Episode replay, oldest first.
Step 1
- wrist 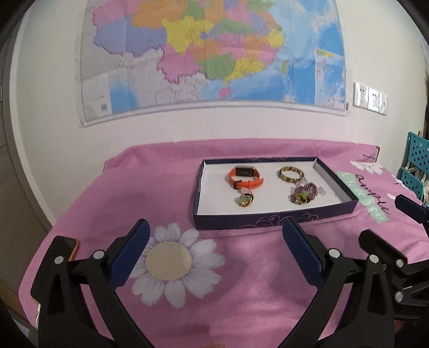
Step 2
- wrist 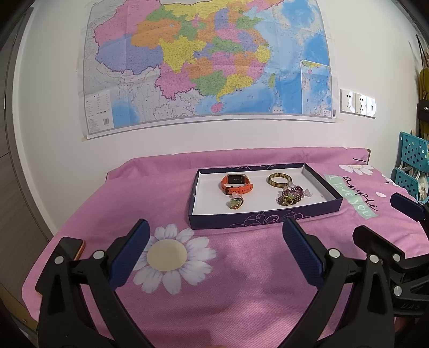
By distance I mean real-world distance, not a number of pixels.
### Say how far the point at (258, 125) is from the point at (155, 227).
About 0.404 m, straight-line.

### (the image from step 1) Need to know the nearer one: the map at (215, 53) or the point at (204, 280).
It's the point at (204, 280).

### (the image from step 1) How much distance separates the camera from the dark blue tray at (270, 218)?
0.225 m or so.

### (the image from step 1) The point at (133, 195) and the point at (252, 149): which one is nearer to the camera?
Going with the point at (133, 195).

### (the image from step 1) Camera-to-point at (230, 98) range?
Somewhere near 0.417 m.

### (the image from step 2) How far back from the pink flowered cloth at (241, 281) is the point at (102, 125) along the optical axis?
That's about 0.302 m.

